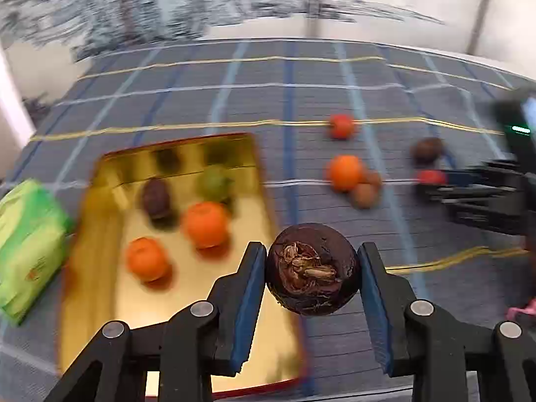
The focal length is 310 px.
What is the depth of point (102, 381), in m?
0.044
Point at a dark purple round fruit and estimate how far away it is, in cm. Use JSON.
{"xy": [313, 271], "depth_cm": 10.4}
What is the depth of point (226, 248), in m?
0.265
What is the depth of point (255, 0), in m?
0.670
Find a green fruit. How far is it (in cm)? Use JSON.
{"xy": [214, 184], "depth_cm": 28.1}
